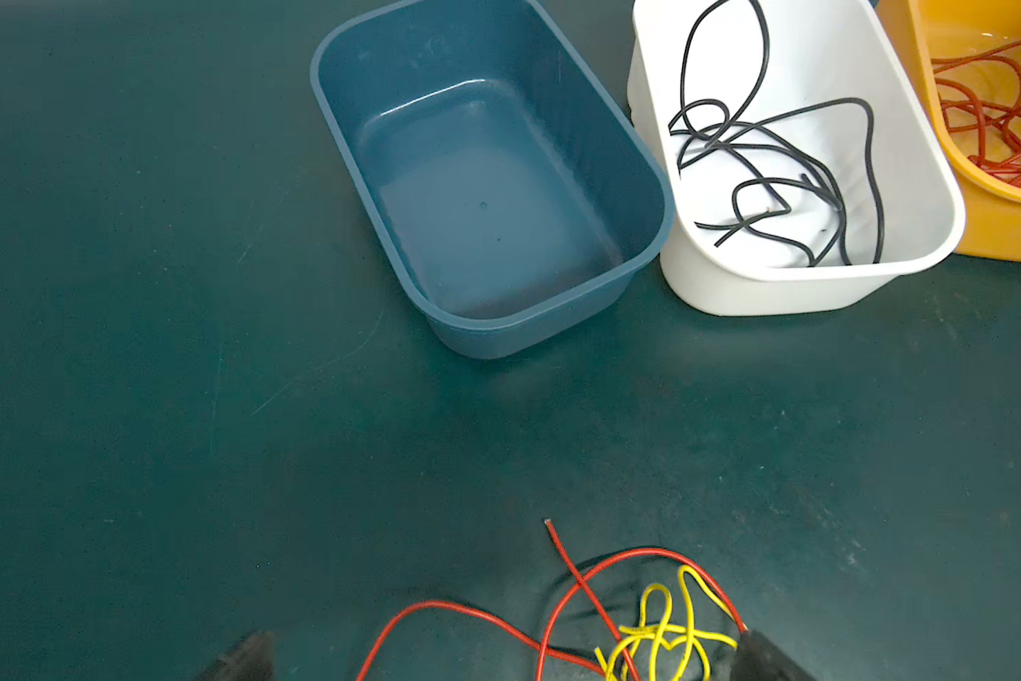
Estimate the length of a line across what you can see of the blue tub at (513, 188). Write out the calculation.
Physical size ≈ 17.5 cm
Opposite edges: (370, 217), (612, 100)
Size in pixels = √((612 - 370)² + (217 - 100)²) = 269 px
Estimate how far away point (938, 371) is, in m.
0.30
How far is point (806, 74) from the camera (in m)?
0.36
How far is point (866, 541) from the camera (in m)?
0.27
